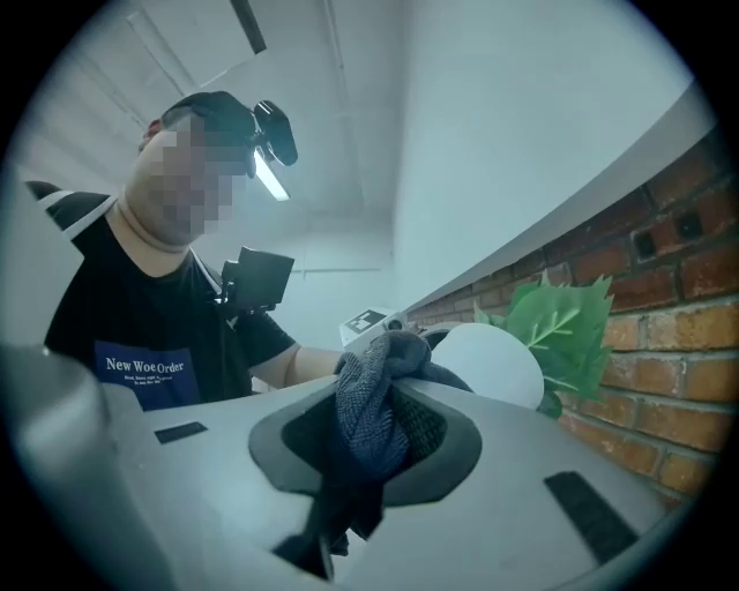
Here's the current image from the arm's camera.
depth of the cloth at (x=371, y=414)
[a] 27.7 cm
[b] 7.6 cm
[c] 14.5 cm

b

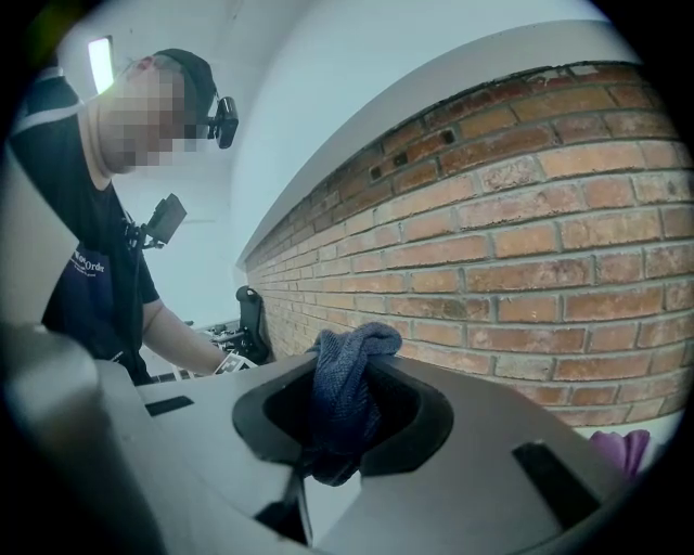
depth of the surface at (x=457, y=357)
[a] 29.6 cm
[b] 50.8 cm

a

